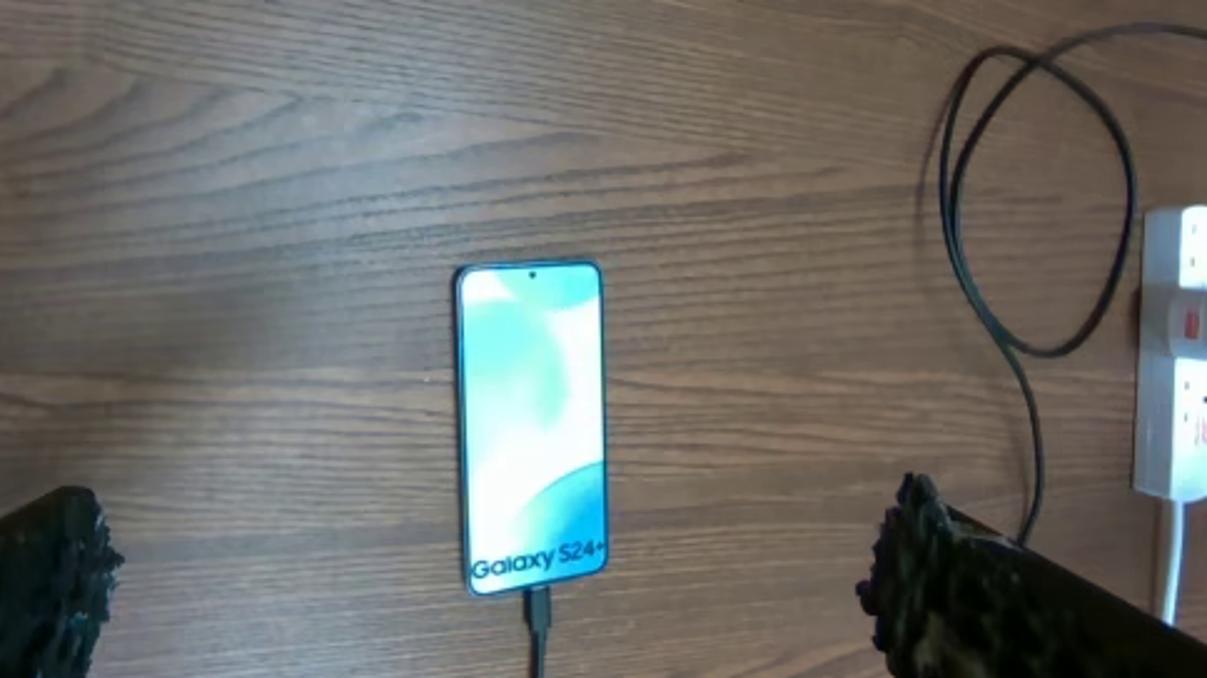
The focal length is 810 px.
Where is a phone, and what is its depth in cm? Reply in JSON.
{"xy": [529, 305], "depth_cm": 39.1}
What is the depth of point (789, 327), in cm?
46.0
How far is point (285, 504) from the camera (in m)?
0.36
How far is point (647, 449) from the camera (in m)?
0.43
